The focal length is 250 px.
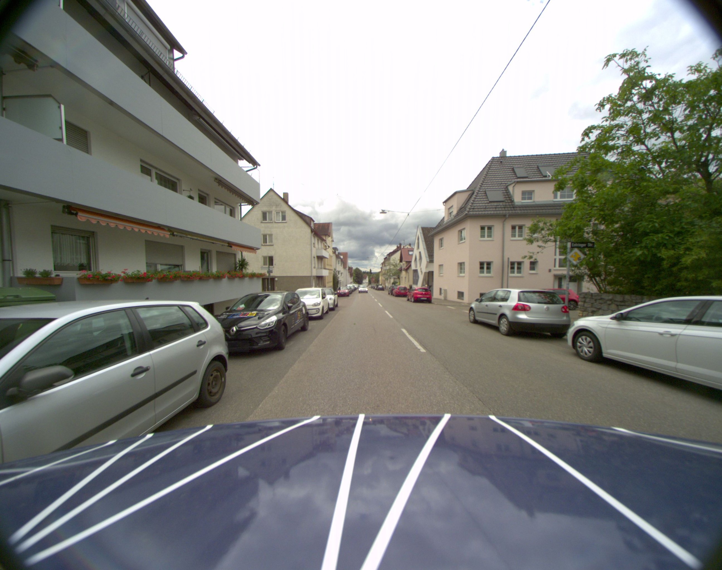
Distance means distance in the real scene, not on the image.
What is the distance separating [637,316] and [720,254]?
15.6 ft

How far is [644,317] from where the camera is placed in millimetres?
4297

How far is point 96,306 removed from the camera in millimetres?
5801

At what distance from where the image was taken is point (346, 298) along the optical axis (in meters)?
30.2

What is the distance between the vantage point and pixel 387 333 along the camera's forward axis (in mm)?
8586

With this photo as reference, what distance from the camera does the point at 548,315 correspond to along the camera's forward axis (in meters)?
6.99

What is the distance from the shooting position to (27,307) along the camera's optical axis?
454cm

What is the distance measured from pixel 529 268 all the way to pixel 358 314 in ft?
49.4

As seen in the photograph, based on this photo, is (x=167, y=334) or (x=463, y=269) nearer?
(x=167, y=334)

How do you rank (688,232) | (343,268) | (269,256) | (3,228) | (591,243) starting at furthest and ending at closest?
(343,268), (269,256), (591,243), (688,232), (3,228)

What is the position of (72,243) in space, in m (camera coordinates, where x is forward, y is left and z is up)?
(6.71, 7.67, 1.18)

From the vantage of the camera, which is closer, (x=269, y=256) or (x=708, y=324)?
(x=708, y=324)

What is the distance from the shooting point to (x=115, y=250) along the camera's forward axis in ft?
25.3

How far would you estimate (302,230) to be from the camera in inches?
1184

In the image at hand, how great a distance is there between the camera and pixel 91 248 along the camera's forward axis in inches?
279

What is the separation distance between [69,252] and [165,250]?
3.14 meters

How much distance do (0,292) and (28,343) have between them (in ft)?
19.9

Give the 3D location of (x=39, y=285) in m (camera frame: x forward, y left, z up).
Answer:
(5.18, 6.60, 0.05)

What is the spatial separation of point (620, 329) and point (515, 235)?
1836 centimetres

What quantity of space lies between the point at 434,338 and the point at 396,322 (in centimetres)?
333

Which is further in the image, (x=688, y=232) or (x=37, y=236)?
(x=688, y=232)

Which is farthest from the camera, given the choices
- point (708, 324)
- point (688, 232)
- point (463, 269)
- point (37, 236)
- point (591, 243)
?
point (463, 269)

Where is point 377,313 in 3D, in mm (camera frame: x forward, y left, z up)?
(14279, -834, -1454)
